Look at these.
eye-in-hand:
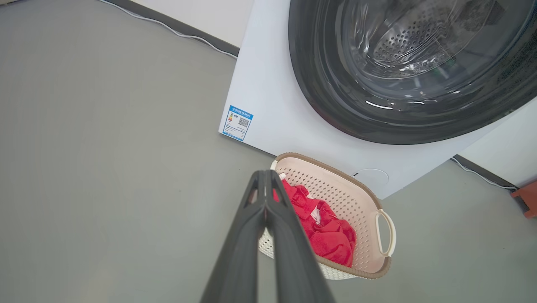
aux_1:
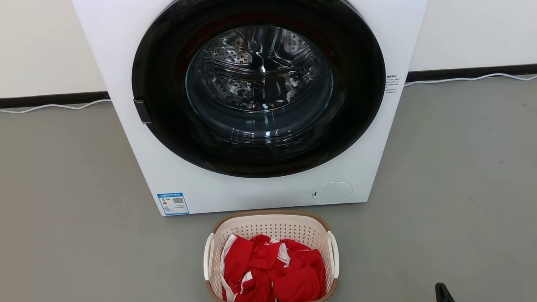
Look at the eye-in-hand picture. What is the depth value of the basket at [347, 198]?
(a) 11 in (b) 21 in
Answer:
b
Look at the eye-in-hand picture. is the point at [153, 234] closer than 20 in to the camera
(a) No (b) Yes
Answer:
b
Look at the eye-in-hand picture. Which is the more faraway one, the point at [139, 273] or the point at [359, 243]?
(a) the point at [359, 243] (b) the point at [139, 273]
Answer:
a
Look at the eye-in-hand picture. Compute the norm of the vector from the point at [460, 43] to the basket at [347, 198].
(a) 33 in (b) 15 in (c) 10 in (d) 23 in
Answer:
b
